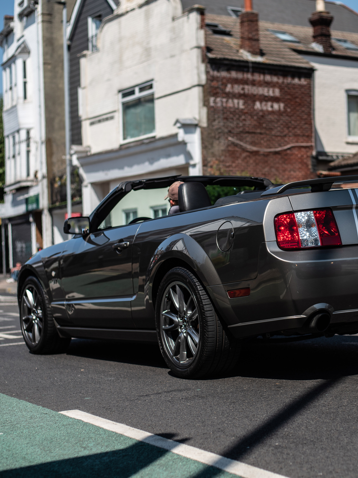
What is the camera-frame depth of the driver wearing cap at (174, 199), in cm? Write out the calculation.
Opposite edges: (175, 181), (171, 214)
True size across the view ≈ 30.6 cm
Size in the image = sqrt((175 - 171)^2 + (214 - 181)^2) = 33 px
Focal length ≈ 730 px
Distance from the camera = focal length * true size / size in the image = 730 * 30.6 / 33 = 676.9 cm
